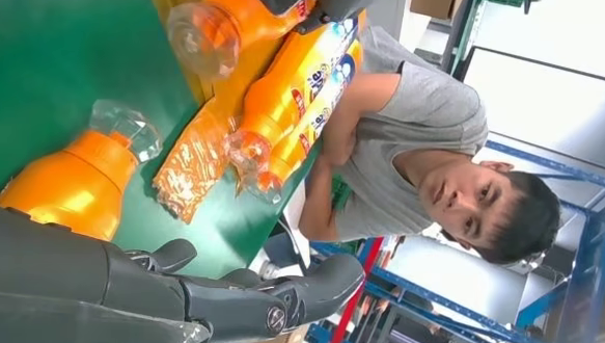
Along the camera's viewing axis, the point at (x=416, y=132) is 35.4 inches out.
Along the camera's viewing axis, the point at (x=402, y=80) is 33.4 inches out.
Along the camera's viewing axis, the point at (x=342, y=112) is 35.4 inches out.
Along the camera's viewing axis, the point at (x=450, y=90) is 33.6 inches out.
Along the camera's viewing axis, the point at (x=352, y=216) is 41.8 inches out.
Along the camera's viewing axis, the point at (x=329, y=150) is 38.9 inches out.
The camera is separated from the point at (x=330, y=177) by 41.8 inches.
